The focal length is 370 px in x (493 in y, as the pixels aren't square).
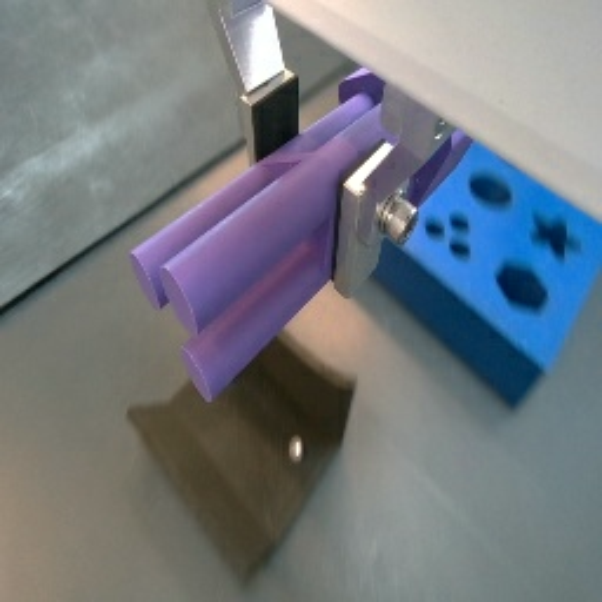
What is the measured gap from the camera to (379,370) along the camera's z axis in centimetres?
32.3

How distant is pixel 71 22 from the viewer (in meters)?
0.38

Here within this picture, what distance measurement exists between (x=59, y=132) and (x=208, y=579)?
1.130 ft

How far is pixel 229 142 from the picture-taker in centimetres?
46.6

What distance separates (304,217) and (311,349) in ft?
0.75

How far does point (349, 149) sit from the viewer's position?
120 millimetres

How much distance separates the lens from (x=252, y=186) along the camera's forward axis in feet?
0.41

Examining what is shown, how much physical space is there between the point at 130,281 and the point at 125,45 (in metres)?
0.20

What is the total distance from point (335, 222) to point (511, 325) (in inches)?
9.11

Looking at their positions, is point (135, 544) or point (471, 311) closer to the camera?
point (135, 544)

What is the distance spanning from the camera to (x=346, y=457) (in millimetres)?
285

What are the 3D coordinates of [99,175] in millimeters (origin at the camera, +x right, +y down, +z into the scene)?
(-204, -100, 383)

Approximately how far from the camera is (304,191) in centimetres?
11.0

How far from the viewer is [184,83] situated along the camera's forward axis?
1.436 feet

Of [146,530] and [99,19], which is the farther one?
[99,19]

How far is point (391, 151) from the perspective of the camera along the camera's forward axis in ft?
0.36

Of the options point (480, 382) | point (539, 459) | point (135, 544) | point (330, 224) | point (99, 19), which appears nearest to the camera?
point (330, 224)

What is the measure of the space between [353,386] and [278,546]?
3.98 inches

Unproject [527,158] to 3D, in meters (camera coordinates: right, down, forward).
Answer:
(0.041, -0.019, 0.064)

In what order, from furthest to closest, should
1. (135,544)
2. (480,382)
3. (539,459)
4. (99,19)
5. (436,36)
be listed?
1. (99,19)
2. (480,382)
3. (539,459)
4. (135,544)
5. (436,36)

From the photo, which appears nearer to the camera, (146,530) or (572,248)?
(146,530)

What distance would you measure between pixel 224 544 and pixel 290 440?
8.0 cm

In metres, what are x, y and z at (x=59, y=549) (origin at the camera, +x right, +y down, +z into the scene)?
(-0.160, 0.127, 0.248)
